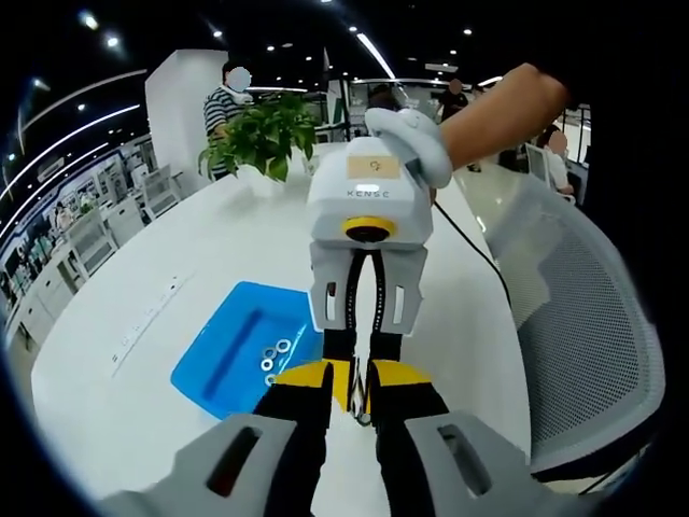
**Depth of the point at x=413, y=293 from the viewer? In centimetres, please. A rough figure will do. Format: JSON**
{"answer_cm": 15}

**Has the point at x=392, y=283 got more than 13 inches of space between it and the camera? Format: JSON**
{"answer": false}

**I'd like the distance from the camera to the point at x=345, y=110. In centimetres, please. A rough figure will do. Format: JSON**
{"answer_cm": 169}

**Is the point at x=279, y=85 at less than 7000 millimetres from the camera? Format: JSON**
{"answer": true}

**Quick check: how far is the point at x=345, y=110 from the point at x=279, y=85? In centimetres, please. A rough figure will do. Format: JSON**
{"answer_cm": 364}

